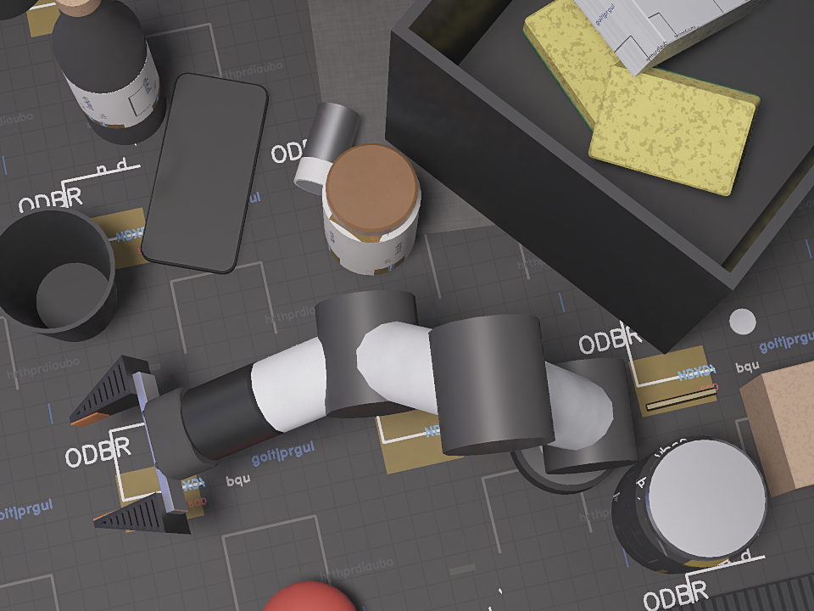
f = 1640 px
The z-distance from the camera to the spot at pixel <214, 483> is 116.1 cm.
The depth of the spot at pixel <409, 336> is 92.2 cm.
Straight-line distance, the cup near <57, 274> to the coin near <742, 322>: 49.9 cm.
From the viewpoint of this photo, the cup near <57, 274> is 118.5 cm away.
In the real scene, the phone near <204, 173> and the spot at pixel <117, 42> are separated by 16.6 cm, point to point.
